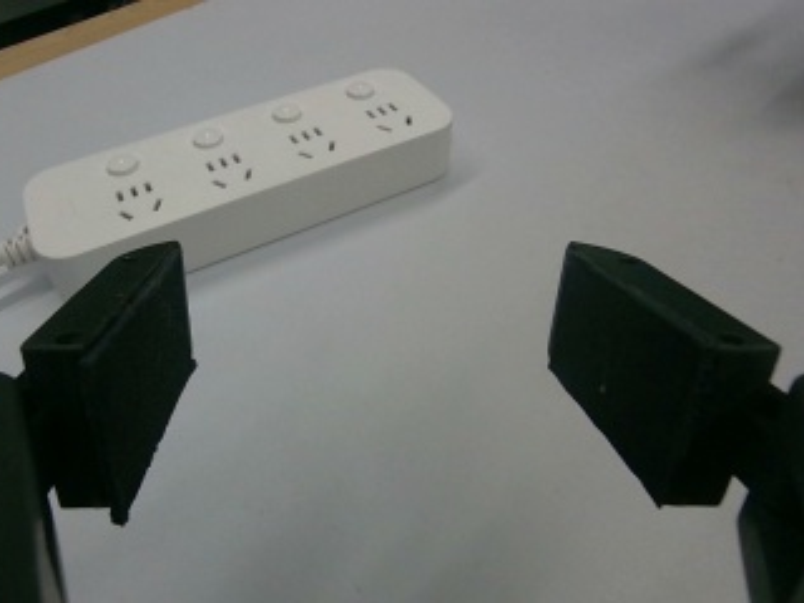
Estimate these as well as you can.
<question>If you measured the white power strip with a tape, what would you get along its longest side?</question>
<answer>19.7 cm.</answer>
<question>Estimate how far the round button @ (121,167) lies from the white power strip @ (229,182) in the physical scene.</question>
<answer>5.2 cm.</answer>
